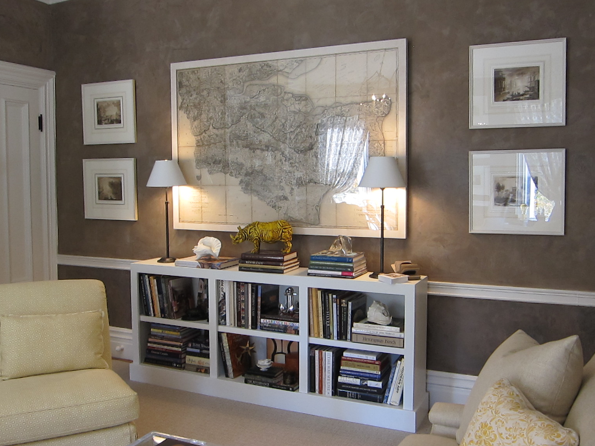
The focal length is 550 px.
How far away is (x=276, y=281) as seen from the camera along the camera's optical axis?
3.39m

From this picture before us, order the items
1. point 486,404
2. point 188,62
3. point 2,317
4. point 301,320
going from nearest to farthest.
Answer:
point 486,404 → point 2,317 → point 301,320 → point 188,62

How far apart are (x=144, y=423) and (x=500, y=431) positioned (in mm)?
2332

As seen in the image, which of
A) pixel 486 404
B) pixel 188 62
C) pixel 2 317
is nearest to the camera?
pixel 486 404

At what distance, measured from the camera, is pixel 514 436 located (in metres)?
1.48

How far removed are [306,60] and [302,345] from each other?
182 cm

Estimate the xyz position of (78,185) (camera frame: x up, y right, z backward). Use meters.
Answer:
(0.31, -1.81, -4.50)

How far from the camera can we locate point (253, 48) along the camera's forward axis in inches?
148

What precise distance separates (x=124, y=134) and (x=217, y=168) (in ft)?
2.97

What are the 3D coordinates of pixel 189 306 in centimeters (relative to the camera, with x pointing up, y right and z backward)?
(-60, -78, -397)

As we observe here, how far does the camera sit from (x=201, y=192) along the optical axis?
397 centimetres

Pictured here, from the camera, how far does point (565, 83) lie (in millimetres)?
2984

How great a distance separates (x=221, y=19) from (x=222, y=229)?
58.9 inches

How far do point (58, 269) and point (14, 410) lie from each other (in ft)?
8.13

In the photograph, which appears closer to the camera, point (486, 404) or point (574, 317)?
point (486, 404)

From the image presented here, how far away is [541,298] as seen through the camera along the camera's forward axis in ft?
10.2

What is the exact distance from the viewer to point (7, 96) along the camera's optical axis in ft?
13.8

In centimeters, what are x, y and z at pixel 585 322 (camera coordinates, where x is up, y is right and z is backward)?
(-55, 160, -304)

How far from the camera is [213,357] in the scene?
3637 mm

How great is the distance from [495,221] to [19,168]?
359 cm

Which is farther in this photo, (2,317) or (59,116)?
(59,116)

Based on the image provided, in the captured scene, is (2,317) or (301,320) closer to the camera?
(2,317)

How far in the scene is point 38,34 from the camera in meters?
4.40
